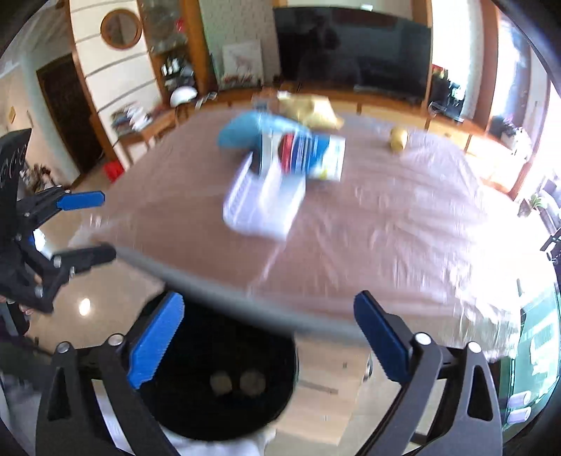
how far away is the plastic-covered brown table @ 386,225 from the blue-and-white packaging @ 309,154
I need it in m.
0.115m
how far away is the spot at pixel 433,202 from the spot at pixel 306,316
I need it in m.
0.235m
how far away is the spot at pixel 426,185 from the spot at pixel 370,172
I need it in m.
0.092m
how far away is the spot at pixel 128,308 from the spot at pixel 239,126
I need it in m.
0.912m
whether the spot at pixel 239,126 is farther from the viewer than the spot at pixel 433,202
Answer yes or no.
yes
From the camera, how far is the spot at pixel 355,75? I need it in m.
1.227m
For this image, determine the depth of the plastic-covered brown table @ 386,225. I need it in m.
0.217m
